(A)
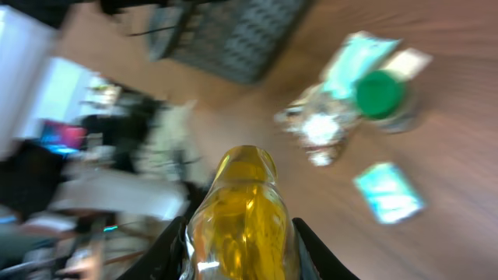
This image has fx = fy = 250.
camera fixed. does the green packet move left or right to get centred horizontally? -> left
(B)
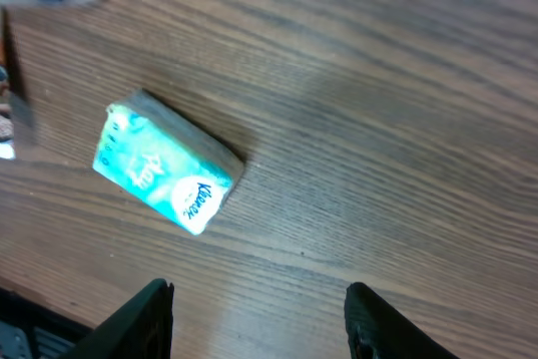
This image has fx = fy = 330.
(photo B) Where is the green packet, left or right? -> left
